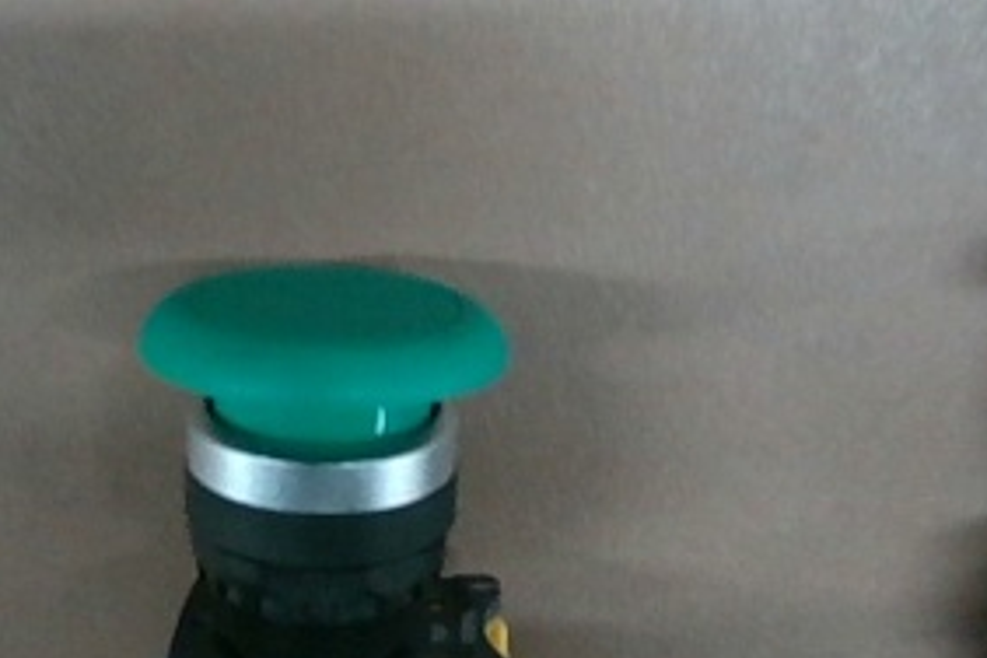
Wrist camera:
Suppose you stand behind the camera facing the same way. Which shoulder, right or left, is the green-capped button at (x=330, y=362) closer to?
left
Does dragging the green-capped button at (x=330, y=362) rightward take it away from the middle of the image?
no
